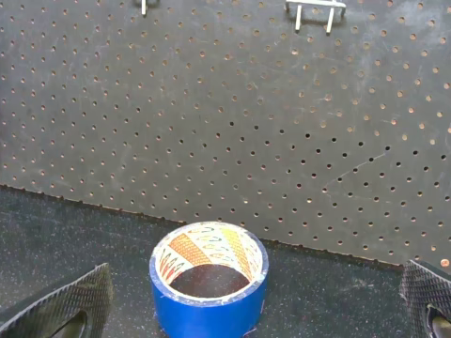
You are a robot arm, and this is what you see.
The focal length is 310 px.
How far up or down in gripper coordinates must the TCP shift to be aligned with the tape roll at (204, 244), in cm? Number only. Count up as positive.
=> -11.7
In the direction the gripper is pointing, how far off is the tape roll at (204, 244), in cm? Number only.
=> 14.1
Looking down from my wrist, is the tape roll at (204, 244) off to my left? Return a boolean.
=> true
